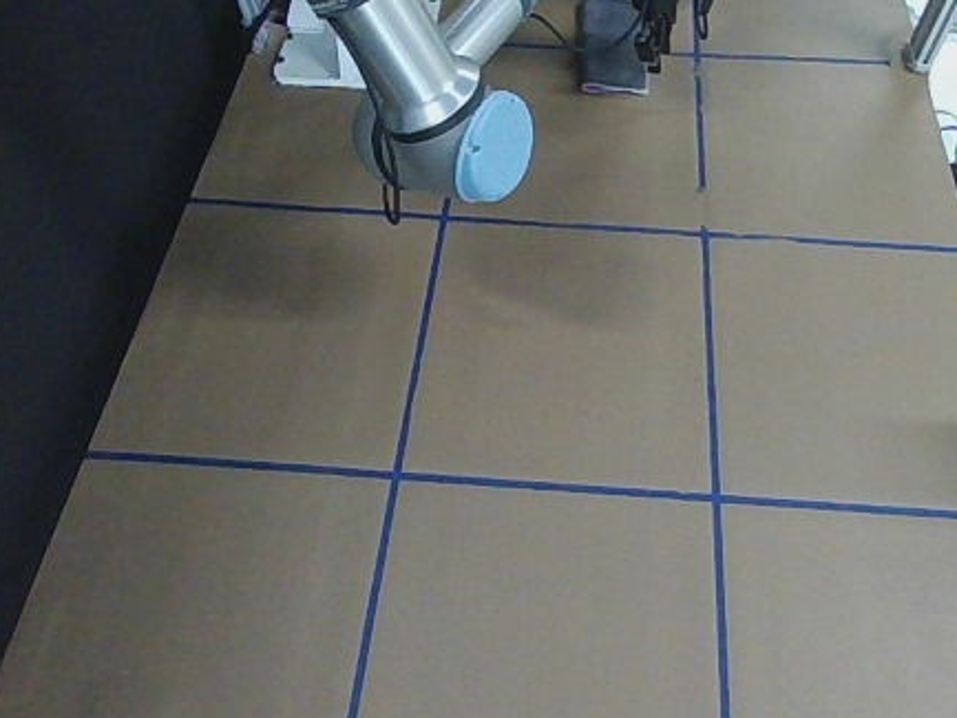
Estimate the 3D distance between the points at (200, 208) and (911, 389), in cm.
106.9
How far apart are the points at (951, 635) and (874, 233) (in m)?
0.562
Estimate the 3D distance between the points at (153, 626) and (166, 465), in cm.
19.1
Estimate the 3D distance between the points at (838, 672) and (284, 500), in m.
0.672
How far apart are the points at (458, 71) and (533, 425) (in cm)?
48.2
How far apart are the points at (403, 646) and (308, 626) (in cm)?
11.1
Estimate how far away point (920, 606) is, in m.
0.936
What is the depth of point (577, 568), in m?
0.958
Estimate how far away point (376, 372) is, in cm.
110.7
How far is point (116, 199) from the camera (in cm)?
123.8
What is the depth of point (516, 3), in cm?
107.7
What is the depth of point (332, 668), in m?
0.899
